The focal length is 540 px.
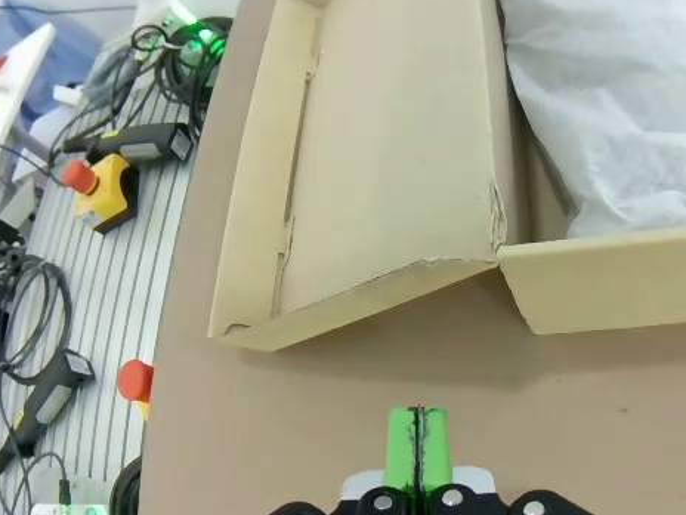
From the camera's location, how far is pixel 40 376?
60.3 centimetres

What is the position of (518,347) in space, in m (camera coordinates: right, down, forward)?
(0.093, 0.048, 0.275)

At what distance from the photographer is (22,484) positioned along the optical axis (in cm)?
54.4

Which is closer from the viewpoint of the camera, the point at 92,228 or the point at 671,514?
the point at 671,514

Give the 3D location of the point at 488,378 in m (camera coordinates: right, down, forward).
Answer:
(0.078, 0.065, 0.277)

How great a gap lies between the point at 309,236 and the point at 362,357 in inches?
3.49

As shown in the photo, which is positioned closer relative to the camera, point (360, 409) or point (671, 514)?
point (671, 514)

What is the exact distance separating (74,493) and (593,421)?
1.755ft

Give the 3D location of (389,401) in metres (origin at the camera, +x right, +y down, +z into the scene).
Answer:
(0.026, 0.083, 0.302)

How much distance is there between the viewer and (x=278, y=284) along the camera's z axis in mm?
369

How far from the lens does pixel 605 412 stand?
238 millimetres

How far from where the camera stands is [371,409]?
306 mm

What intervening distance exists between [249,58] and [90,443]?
1.471 feet

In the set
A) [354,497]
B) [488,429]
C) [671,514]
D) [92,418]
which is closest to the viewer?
[354,497]

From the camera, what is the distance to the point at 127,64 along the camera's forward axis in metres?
0.863

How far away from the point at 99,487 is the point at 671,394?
53.9 cm

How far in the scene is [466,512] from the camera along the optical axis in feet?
0.289

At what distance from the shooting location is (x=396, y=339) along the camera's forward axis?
31.4 centimetres

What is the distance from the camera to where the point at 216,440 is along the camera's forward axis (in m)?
0.357

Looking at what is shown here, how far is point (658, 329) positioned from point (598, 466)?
7.5cm

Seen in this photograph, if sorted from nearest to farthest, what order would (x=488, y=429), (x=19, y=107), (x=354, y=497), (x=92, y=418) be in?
1. (x=354, y=497)
2. (x=488, y=429)
3. (x=92, y=418)
4. (x=19, y=107)

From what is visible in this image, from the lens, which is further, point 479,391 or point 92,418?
point 92,418

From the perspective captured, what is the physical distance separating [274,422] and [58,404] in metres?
0.398
